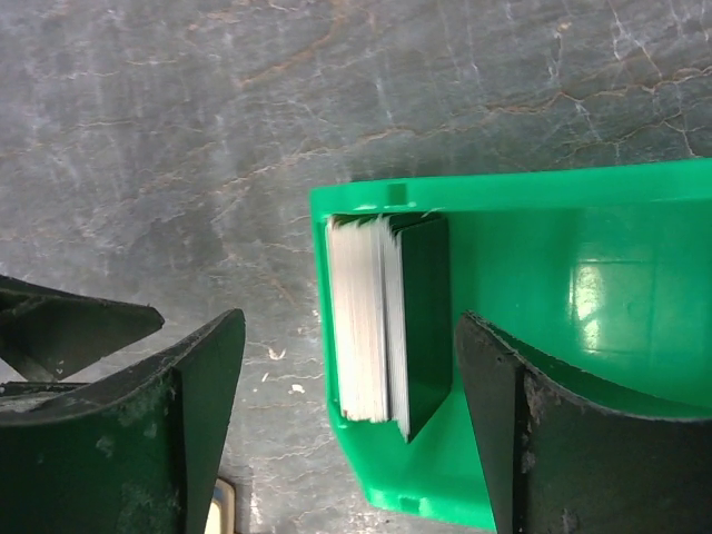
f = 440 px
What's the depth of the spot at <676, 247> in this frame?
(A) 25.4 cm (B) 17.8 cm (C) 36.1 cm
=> B
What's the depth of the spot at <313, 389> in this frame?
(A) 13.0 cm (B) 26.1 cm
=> B
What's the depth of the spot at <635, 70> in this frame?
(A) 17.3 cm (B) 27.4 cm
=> A
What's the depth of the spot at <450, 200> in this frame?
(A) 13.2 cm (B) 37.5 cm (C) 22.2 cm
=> A
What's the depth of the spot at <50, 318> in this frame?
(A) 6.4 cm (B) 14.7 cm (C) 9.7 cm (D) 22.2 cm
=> D
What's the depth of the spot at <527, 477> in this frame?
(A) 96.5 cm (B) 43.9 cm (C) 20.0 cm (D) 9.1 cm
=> D
